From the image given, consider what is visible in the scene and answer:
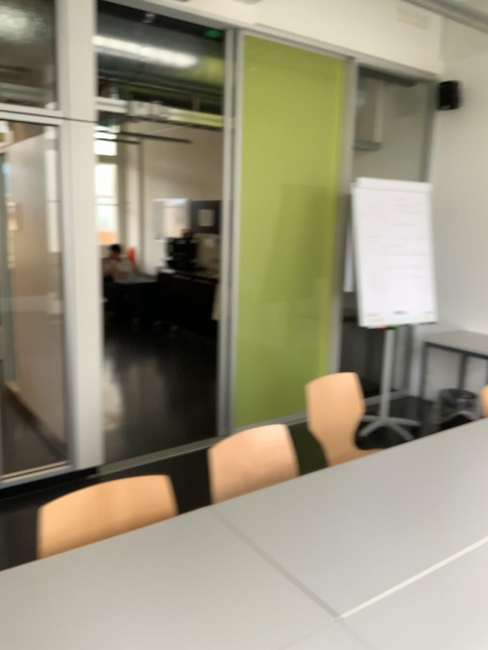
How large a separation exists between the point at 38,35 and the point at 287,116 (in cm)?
171

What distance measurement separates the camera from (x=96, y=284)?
11.0ft

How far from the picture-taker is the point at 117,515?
1.67 metres

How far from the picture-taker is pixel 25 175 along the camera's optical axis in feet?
14.1

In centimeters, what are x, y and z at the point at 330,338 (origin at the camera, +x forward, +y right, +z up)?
(460, 73, -17)

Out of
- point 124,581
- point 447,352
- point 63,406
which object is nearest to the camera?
point 124,581

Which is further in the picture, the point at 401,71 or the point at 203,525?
the point at 401,71

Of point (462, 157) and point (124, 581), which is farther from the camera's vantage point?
point (462, 157)

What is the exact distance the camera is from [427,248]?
4.25 m

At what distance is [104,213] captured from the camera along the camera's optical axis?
127 inches

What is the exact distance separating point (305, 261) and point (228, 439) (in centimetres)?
248

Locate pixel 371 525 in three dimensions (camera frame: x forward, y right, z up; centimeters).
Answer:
(164, 38, -63)

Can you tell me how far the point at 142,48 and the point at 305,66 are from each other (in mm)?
1205

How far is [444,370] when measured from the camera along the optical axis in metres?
4.61

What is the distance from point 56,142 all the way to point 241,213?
1326 millimetres

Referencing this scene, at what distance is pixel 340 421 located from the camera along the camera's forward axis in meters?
2.89

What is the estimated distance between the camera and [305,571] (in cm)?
142

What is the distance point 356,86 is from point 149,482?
4147 mm

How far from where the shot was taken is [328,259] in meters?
4.42

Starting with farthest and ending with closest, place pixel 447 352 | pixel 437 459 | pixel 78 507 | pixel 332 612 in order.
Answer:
pixel 447 352 → pixel 437 459 → pixel 78 507 → pixel 332 612

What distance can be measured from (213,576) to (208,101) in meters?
3.82

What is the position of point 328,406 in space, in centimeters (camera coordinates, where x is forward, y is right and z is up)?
(287, 44, -46)

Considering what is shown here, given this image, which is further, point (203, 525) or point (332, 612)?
point (203, 525)
